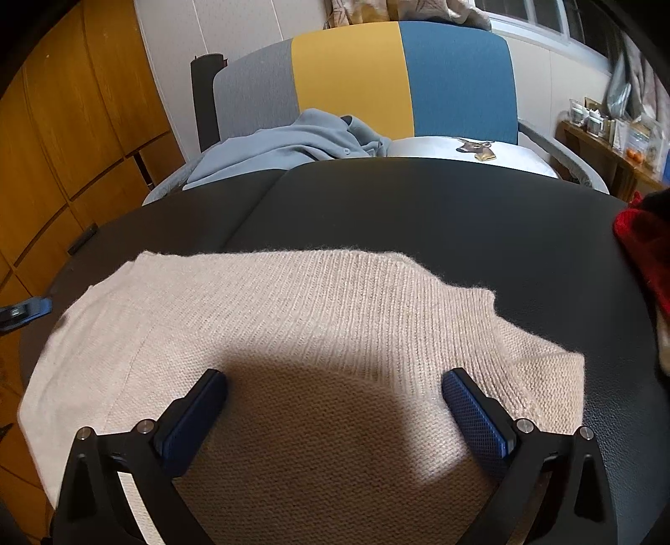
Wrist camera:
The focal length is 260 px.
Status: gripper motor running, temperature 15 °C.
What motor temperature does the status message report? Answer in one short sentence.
The motor temperature is 15 °C.

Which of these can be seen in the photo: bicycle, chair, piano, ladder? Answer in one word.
Chair

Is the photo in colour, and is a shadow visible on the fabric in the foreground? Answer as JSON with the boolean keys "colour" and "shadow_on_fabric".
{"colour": true, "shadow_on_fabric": true}

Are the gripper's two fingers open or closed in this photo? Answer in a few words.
Open, fingers apart

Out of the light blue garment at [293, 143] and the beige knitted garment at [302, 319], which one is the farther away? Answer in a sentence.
The light blue garment is the farther one.

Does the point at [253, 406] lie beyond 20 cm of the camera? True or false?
False

